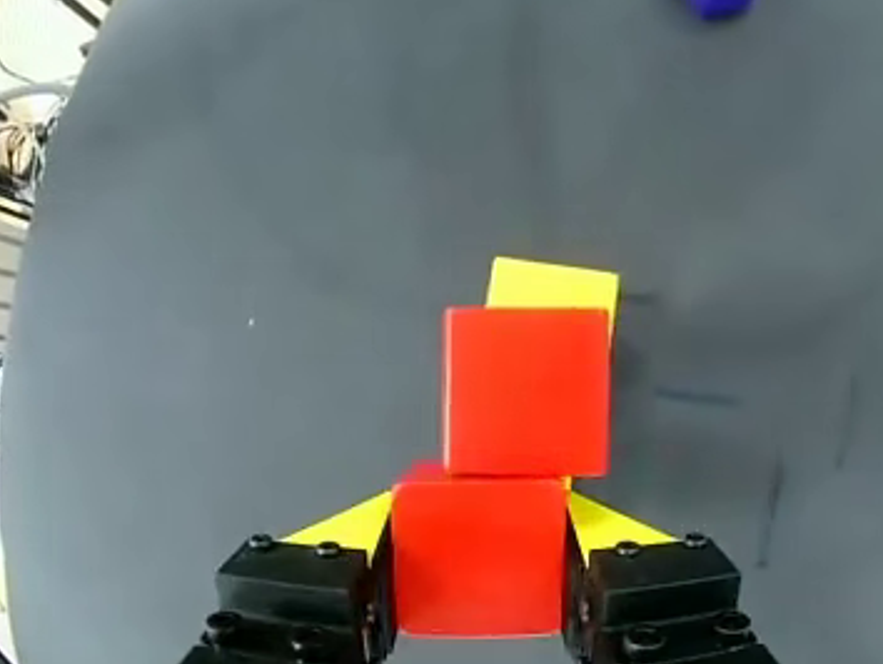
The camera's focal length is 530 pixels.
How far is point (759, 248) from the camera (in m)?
0.206
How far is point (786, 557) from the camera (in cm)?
18.5
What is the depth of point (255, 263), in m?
0.230
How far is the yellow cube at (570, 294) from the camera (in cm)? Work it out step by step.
True size ≈ 3.0 cm
Opposite edges: (489, 280), (617, 303)
Size in the image = √((617 − 489)² + (303 − 280)²) = 130 px
Depth = focal length × true size ÷ size in the image = 530 × 3.0 ÷ 130 = 12.2 cm
